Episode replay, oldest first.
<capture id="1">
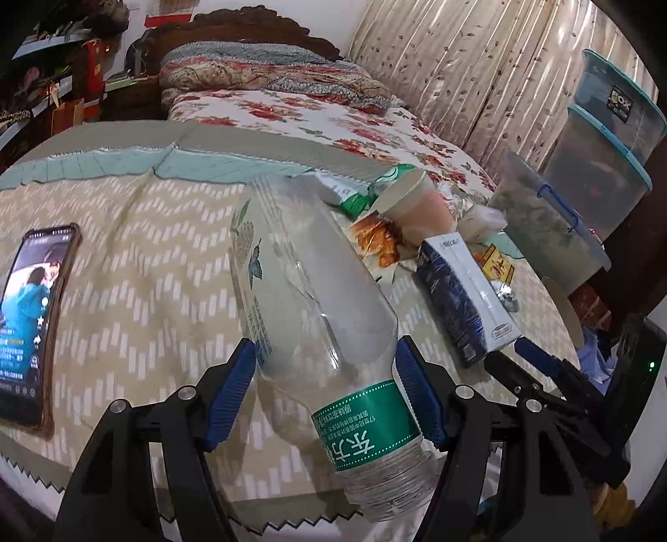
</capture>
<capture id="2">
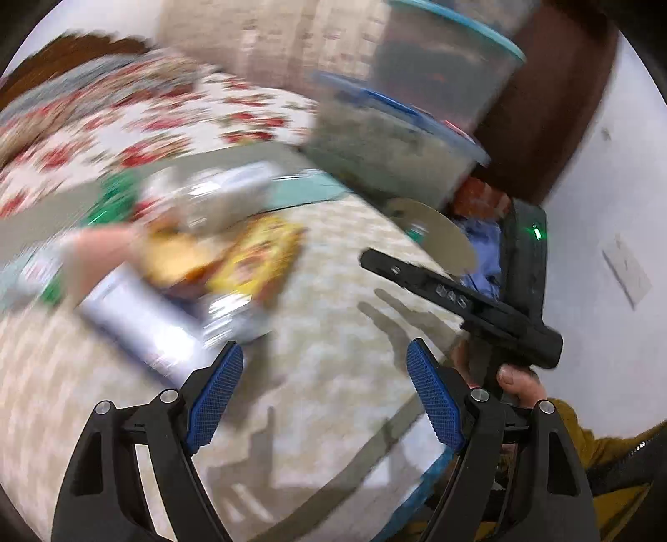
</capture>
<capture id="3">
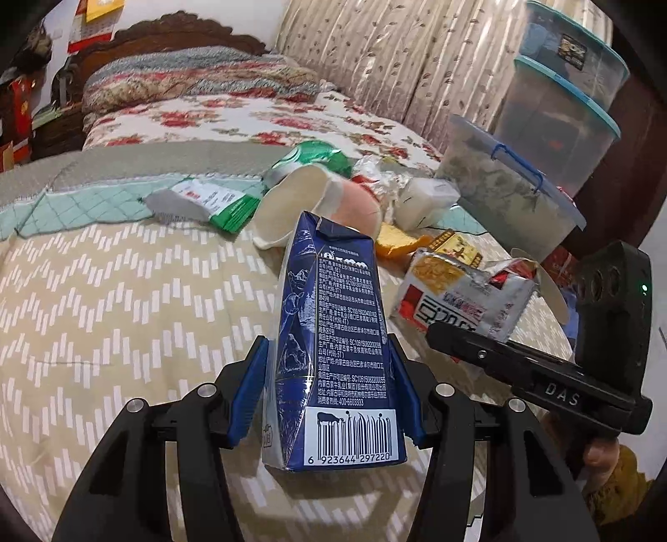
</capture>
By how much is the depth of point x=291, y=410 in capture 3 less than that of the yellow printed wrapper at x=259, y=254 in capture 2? 16.1cm.
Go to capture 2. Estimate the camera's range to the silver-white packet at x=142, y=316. 12.8cm.
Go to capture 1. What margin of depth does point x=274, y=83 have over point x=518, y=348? 81.1cm.
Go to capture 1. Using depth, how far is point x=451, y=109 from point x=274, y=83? 107.7cm.
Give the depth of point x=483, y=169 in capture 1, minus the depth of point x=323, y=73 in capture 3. -19.1cm.
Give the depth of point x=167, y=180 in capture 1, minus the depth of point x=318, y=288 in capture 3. 12.0cm.
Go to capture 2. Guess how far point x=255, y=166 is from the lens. 26.0cm.
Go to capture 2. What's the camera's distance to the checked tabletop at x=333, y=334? 22.9cm.
